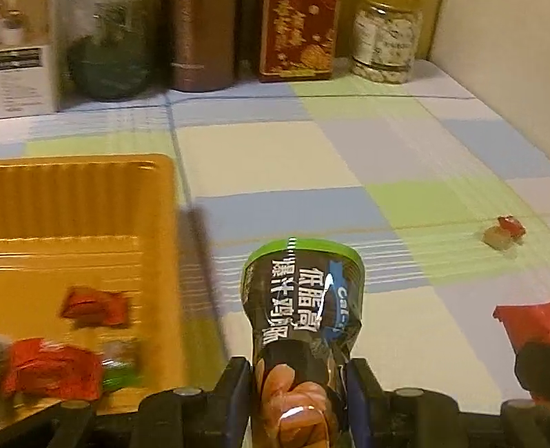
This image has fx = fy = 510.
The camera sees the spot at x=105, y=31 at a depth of 578 millimetres.
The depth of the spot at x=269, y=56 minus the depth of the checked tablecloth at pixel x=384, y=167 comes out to 129 millimetres.
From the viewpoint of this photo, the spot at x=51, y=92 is 578 millimetres away.
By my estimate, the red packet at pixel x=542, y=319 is 184 millimetres from the camera.
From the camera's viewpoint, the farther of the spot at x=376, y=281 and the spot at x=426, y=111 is the spot at x=426, y=111.
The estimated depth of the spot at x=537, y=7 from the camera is 587 millimetres.
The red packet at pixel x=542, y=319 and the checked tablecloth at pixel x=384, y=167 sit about 375 millimetres from each other.
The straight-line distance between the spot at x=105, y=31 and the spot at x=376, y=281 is 439 millimetres.
